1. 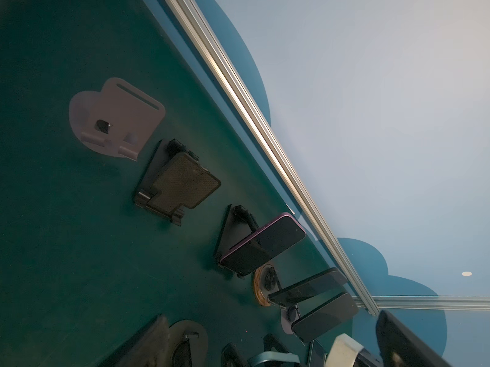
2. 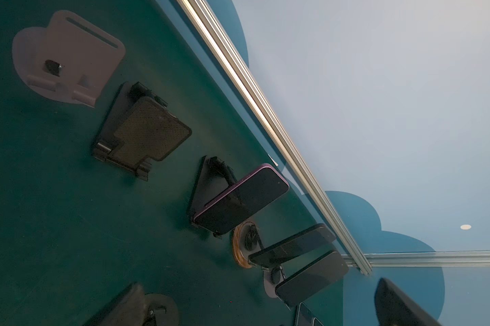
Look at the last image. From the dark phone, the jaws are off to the left as seen in the photo.
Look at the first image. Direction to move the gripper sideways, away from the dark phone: left.
